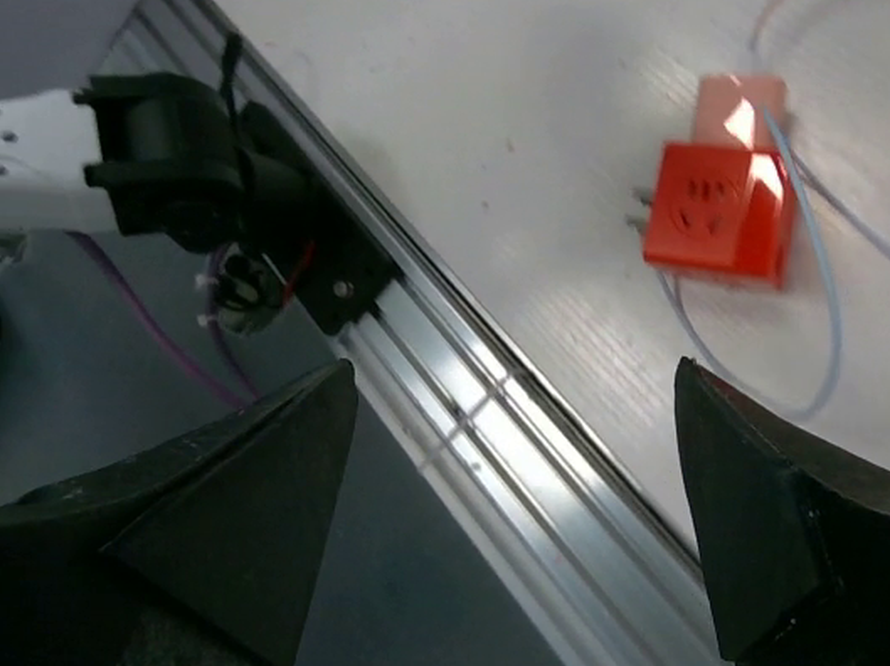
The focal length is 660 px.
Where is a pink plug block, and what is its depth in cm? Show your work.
Location: (732, 100)
Opposite edges: (697, 108), (785, 114)
Apparent size = √((785 - 697)² + (114 - 108)²) = 88 px
Actual size ≈ 4.2 cm
Distance from the camera = focal length · actual size / apparent size = 660 · 4.2 / 88 = 31.5 cm
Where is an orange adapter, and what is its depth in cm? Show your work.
Location: (725, 206)
Opposite edges: (662, 163), (791, 188)
Apparent size = √((791 - 662)² + (188 - 163)²) = 131 px
Actual size ≈ 5.9 cm
Distance from the camera = focal length · actual size / apparent size = 660 · 5.9 / 131 = 29.7 cm
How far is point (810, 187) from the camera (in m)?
0.339
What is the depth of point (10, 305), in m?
0.632
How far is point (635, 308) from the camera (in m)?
0.371
